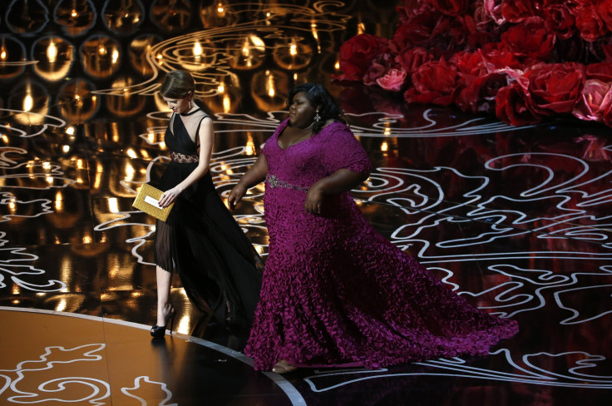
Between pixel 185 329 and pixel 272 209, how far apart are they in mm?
1095

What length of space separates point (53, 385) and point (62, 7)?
16256 millimetres

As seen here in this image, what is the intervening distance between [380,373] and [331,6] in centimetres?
1683

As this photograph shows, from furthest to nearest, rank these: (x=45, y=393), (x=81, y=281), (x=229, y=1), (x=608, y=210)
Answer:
1. (x=229, y=1)
2. (x=608, y=210)
3. (x=81, y=281)
4. (x=45, y=393)

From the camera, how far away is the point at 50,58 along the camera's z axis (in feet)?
67.7

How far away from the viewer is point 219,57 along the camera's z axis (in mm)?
21062

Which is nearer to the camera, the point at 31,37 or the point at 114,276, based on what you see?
the point at 114,276

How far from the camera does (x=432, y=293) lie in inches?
351

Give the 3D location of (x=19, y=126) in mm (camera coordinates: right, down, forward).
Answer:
(-2344, -623, 16250)

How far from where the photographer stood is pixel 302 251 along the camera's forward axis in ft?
27.2

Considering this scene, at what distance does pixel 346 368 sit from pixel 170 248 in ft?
3.66

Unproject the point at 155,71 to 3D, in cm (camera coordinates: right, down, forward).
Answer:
(-152, -133, 2002)

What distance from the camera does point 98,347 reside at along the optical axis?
8.91 metres

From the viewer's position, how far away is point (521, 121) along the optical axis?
16437 millimetres

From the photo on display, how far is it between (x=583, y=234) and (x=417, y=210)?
133 cm

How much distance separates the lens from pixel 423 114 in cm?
1745

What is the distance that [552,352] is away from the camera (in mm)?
8805

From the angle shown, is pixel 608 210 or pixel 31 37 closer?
pixel 608 210

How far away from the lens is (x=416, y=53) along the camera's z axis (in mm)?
18219

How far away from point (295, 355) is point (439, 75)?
951 cm

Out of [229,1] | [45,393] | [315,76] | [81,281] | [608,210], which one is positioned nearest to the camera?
[45,393]

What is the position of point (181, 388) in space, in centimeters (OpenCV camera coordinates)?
(-51, 76, 812)

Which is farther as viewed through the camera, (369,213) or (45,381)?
(369,213)
